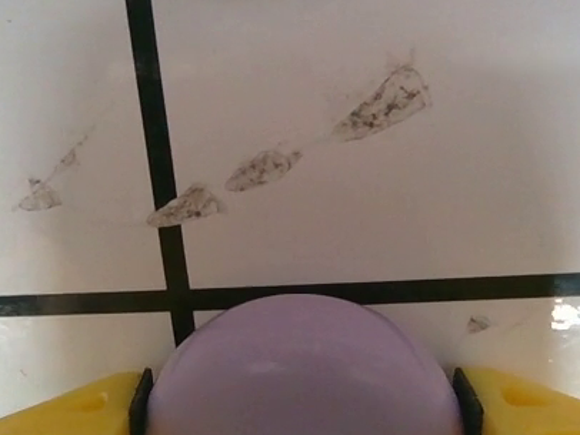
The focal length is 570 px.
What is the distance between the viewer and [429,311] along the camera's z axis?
91 mm

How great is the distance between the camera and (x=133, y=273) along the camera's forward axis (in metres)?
0.093

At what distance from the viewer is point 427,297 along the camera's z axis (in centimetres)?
9.0

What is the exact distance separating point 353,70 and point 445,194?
0.076ft

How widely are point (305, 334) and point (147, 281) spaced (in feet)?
0.098

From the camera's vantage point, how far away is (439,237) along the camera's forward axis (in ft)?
0.286

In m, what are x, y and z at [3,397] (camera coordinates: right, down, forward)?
(-0.052, 0.033, 0.103)

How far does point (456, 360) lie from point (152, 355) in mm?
51

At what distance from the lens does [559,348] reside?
9.1cm

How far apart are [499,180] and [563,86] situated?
0.63 inches

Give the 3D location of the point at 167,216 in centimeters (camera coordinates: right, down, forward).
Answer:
(-1.9, 0.0, 9.0)

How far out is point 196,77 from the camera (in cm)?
8.3

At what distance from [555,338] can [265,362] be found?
4.8 centimetres

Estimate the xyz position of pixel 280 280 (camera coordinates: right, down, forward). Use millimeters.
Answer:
(-1, 10, 91)

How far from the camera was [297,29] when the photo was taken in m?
0.080

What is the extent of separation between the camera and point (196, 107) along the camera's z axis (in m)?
0.084

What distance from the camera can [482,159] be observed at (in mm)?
83
